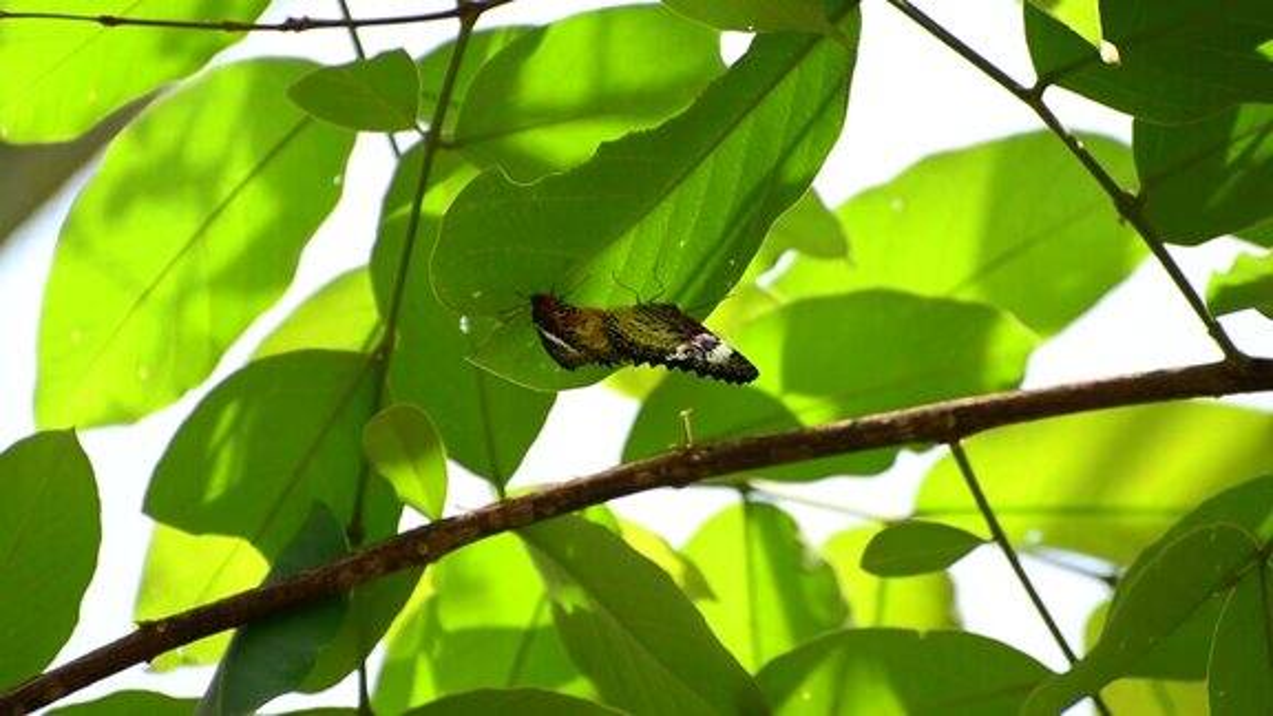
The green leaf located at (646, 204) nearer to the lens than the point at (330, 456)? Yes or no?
Yes.
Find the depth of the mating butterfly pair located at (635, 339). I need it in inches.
30.1 in.
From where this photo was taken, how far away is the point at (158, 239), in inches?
36.9 in.
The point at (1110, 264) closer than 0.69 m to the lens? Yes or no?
No.
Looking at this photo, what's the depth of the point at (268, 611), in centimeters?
79.6 cm.
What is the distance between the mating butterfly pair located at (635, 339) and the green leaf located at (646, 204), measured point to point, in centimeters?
3.8 cm.
